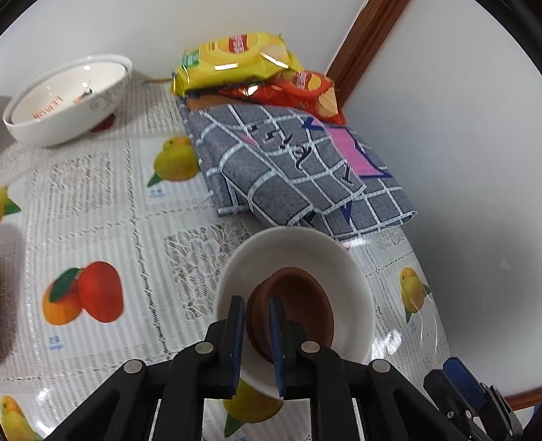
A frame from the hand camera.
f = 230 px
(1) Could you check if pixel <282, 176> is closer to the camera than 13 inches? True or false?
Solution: true
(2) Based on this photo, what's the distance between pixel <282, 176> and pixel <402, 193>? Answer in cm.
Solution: about 20.4 centimeters
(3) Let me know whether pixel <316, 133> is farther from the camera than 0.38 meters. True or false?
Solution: false
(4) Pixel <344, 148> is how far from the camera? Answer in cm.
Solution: about 29.8 centimeters
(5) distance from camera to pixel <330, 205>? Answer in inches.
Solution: about 9.4 inches
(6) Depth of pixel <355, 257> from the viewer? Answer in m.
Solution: about 0.255 meters
